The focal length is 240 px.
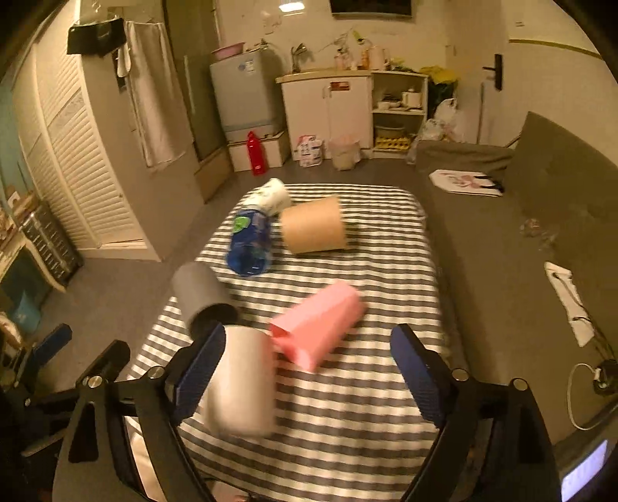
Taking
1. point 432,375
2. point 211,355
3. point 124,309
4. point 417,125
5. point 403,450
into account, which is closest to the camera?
point 432,375

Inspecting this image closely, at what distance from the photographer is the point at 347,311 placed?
24.7 centimetres

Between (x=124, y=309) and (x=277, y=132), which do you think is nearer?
(x=124, y=309)

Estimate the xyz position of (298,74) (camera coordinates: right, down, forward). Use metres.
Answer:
(-0.082, -1.462, 1.470)

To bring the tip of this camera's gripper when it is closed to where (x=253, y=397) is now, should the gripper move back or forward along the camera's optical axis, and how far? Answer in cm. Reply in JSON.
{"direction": "forward", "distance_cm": 4.4}

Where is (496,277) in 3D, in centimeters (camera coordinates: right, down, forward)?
(54.0, 5.1, 52.9)

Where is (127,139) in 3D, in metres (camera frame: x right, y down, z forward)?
(-0.940, -0.618, 0.845)

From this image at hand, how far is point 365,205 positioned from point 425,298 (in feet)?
0.784

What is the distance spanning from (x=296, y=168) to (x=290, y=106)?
55.5cm

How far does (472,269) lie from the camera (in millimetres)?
568

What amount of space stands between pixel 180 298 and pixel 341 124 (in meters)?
1.916

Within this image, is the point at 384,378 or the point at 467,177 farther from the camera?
the point at 467,177

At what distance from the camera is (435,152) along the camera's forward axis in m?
0.948

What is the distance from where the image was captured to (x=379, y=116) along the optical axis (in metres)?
1.759

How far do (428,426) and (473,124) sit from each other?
1.969 metres

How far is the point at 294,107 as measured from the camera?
1.681m

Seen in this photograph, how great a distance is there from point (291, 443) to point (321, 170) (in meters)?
1.849

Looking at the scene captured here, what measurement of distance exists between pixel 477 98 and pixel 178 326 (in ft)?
6.748

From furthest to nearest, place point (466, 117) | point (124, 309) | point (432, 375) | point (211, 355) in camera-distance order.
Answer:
point (466, 117) > point (124, 309) > point (211, 355) > point (432, 375)

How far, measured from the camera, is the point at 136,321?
0.925m

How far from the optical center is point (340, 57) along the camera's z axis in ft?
4.624

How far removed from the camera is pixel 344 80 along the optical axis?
1.461 meters

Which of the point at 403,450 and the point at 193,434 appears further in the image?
the point at 193,434

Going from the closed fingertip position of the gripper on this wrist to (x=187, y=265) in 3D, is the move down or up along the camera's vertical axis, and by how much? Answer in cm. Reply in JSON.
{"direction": "up", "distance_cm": 2.9}

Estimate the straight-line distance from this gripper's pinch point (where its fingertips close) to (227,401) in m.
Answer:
0.111

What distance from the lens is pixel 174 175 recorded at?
1.280 metres

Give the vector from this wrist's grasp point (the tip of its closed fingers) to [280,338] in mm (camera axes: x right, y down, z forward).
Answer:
(-34, 53, 131)
